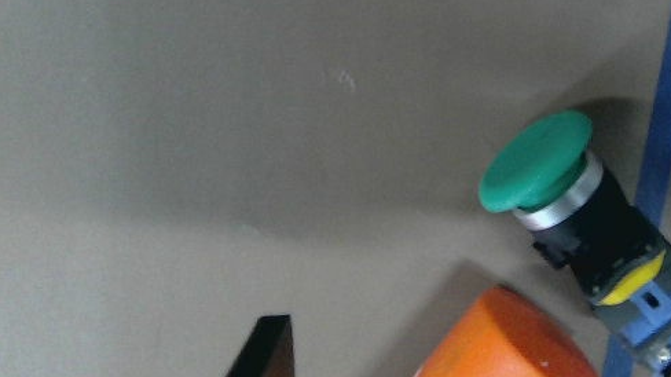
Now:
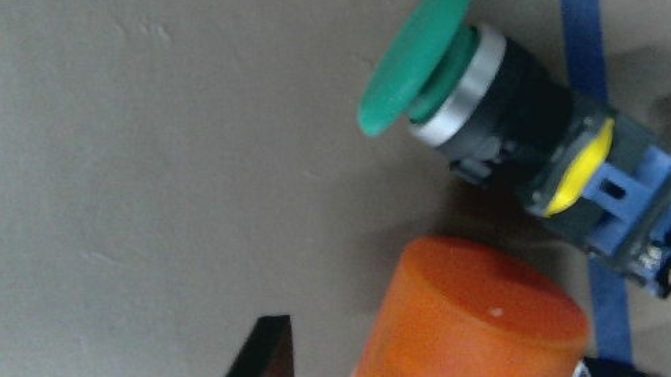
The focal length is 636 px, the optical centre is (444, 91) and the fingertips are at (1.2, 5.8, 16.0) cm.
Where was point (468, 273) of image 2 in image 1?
[527, 325]
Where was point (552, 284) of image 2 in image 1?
[581, 352]
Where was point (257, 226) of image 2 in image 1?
[372, 240]
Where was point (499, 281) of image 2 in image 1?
[549, 339]
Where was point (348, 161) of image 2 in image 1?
[453, 212]
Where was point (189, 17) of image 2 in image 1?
[374, 78]
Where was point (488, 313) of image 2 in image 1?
[537, 361]
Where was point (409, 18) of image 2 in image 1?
[534, 127]
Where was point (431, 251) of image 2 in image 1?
[501, 299]
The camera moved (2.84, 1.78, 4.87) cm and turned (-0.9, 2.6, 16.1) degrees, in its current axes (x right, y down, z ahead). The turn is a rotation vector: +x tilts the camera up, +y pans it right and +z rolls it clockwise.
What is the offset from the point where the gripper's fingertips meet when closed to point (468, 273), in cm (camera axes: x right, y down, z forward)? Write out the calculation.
Same point in image 1: (527, 325)
Lens distortion: small
Without the rotation = (527, 325) rotated by (0.9, -2.6, -16.1) degrees = (557, 285)
Parallax in x = 557 - 468 = 89 px
Pixels from centre = 557 - 444 = 113 px
Depth = (focal length * move right - pixels from centre * move ahead) / parallax = (636 * 2.84 - 113 * 4.87) / 89 = (1806.24 - 550.31) / 89 = 1255.93 / 89 = 14.1 cm
Right of the camera = (x - centre x) * depth / focal length = (468 - 444) * 14.1 / 636 = 0.5 cm
Down from the camera = (y - centre y) * depth / focal length = (273 - 91) * 14.1 / 636 = 4.0 cm
From the fingertips = (right, down, depth) - fingertips = (0.5, 4.0, 14.1) - (1.2, 5.8, 16.0) = (-0.7, -1.8, -1.9) cm
Between the fingers? no
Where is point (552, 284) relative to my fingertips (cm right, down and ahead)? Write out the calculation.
Same point in image 1: (581, 352)
Lens distortion: small
Without the rotation = (581, 352) rotated by (0.9, -2.6, -16.1) degrees = (615, 294)
Parallax in x = 615 - 552 = 63 px
Pixels from centre = 615 - 444 = 171 px
Depth = (focal length * move right - pixels from centre * move ahead) / parallax = (636 * 2.84 - 171 * 4.87) / 63 = (1806.24 - 832.77) / 63 = 973.47 / 63 = 15.5 cm
Right of the camera = (x - centre x) * depth / focal length = (552 - 444) * 15.5 / 636 = 2.6 cm
Down from the camera = (y - centre y) * depth / focal length = (284 - 91) * 15.5 / 636 = 4.7 cm
From the fingertips = (right, down, depth) - fingertips = (2.6, 4.7, 15.5) - (1.2, 5.8, 16.0) = (1.4, -1.1, -0.5) cm
Between the fingers? maybe
